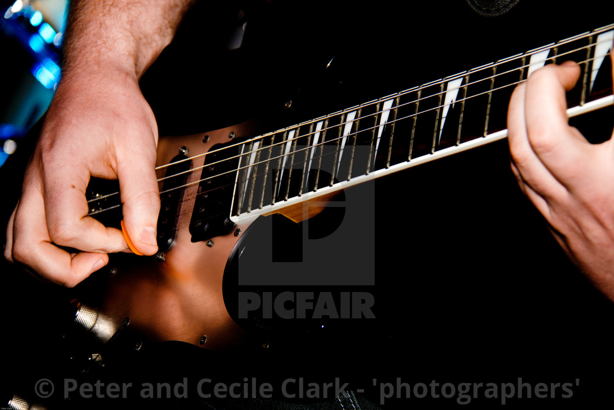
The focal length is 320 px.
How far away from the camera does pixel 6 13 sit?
222 cm

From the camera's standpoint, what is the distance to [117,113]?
77 centimetres

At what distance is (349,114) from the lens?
2.42ft

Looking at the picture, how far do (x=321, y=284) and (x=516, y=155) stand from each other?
0.48 meters

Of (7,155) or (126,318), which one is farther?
(7,155)

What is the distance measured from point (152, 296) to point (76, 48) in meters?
0.76

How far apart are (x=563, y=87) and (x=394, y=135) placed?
0.27m

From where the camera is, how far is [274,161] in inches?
31.3

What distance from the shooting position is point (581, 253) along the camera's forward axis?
1.80 ft

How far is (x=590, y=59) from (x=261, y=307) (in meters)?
0.77

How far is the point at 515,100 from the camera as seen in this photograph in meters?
0.50

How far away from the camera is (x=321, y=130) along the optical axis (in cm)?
74

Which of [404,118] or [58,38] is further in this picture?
[58,38]

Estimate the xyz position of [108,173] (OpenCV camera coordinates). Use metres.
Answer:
(-0.49, -0.08, 0.80)

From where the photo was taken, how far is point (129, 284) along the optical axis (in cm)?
91

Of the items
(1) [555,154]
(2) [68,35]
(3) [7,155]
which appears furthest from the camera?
(3) [7,155]

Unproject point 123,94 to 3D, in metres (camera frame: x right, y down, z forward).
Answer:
(-0.46, -0.28, 0.81)

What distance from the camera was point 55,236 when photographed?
69 cm

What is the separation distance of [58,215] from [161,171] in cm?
34

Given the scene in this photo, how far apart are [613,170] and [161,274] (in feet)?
3.11

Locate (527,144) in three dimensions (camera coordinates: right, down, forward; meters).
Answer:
(0.34, -0.09, 0.50)

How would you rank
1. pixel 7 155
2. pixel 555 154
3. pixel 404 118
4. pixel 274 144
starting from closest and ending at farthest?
pixel 555 154 < pixel 404 118 < pixel 274 144 < pixel 7 155
